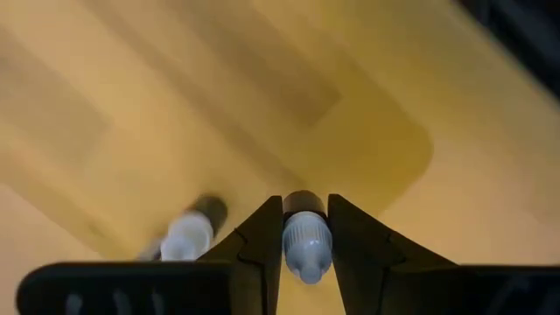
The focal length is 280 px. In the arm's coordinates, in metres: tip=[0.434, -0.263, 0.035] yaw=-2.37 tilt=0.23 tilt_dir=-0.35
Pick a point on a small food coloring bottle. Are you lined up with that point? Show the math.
Small food coloring bottle: pixel (305, 229)
Going straight down, the gripper lands at: (308, 209)
Error right in the picture: about 0.000 m
Error up in the picture: about 0.001 m
Picture right, in the arm's axes = (cos(yaw), sin(yaw)) = (cos(-2.37), sin(-2.37)) = (-0.717, -0.697)
Picture up, in the arm's axes = (-sin(yaw), cos(yaw)) = (0.697, -0.717)
Move = error right * picture right + error up * picture up = 0.000 * (-0.717, -0.697) + 0.001 * (0.697, -0.717) = (0.001, -0.001) m
Target = tip + move = (0.434, -0.263) + (0.001, -0.001) = (0.435, -0.264) m
Length of the move = sqrt(0.001^2 + (-0.001)^2) = 0.001 m
Lined up (within 0.02 m)? 0.001 < 0.02, so yes
